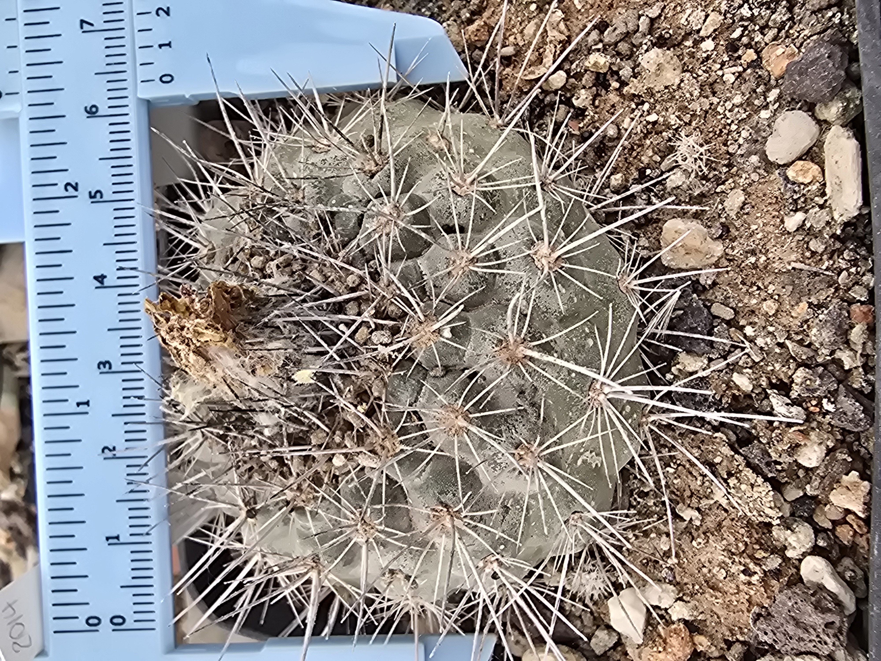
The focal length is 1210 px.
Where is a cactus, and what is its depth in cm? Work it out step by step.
Location: (406, 366)
Endpoints: (340, 101), (477, 626)
Size in pixels = √((477 − 340)² + (626 − 101)²) = 543 px
Physical size ≈ 6.5 cm
Distance = focal length × physical size / size in pixels = 1210 × 6.5 / 543 = 14.5 cm
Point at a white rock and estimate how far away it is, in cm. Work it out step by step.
Location: (843, 173)
Endpoints: (840, 126), (847, 220)
Size in pixels = √((847 − 840)² + (220 − 126)²) = 94 px
Physical size ≈ 1.2 cm
Distance = focal length × physical size / size in pixels = 1210 × 1.2 / 94 = 15.4 cm
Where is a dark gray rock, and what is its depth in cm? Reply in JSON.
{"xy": [818, 71], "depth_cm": 15.5}
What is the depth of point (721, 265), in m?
0.16
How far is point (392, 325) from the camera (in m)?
0.14
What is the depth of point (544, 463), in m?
0.14
